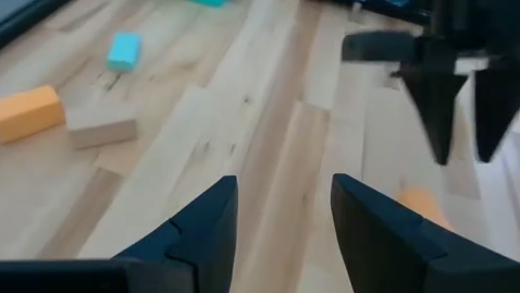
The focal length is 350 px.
> With x increasing to the right across the image, is the x-coordinate of the light blue block seen at (123, 51) greater than that of the orange block seen at (28, 111)?
Yes.
> If the wrist camera were rolled a full turn about its viewing axis before the shot, which side of the light blue block seen at (123, 51) would the orange block seen at (28, 111) appear on, left or right?
Left.
